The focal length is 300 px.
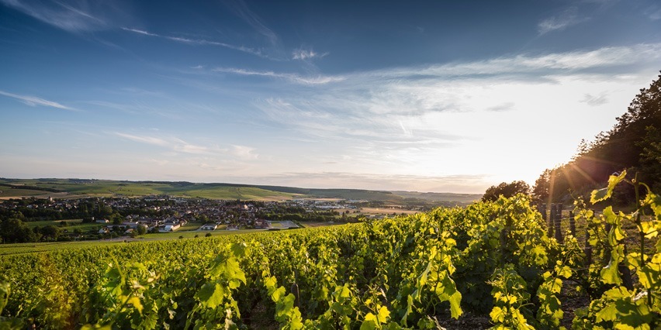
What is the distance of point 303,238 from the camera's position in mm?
15930

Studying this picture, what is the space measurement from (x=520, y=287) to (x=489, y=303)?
258 cm

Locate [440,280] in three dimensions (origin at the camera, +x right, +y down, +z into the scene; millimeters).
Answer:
(1087, 1148, 3012)

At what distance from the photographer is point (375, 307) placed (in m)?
2.56

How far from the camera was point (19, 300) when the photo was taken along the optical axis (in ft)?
32.9

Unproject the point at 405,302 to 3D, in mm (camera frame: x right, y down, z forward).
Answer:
(991, 1823, 4027)

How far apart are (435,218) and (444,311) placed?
342 centimetres

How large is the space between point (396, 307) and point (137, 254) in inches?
1017

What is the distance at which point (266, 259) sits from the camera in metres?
9.29

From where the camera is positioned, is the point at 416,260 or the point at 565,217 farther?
the point at 565,217

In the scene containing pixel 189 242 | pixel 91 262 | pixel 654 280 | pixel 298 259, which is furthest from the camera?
pixel 189 242

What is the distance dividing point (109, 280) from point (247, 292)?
5161 mm

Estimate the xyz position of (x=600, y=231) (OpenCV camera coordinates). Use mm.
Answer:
(3884, 956, 4383)

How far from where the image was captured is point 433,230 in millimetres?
6711

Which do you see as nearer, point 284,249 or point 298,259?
point 298,259

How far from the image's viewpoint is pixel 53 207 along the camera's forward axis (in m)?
74.4

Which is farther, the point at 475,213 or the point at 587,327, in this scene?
the point at 475,213

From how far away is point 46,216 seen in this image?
69562mm

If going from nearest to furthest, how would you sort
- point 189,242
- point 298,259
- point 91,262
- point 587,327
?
point 587,327 < point 298,259 < point 91,262 < point 189,242

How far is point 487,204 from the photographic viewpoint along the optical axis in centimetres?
1216

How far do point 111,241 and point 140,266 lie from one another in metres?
54.7

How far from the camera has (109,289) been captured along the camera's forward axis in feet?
11.1

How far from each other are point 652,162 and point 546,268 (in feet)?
81.2
